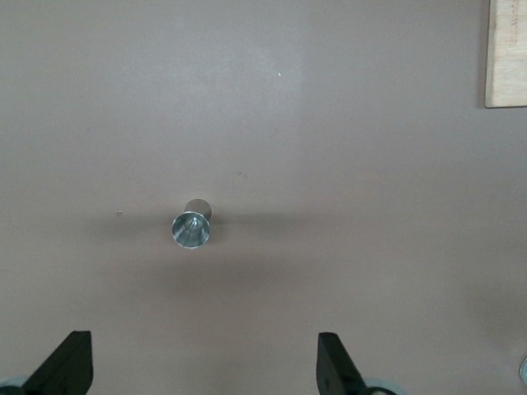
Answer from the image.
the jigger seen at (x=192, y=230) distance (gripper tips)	32.7 centimetres
